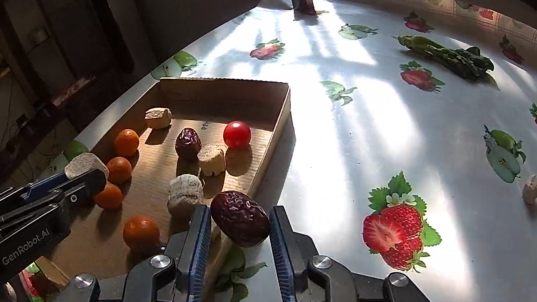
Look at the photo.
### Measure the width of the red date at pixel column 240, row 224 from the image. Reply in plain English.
The red date at pixel column 240, row 224 is roughly 2.1 centimeters across.

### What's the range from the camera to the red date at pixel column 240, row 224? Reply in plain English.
From the lens, the red date at pixel column 240, row 224 is about 11.2 centimeters away.

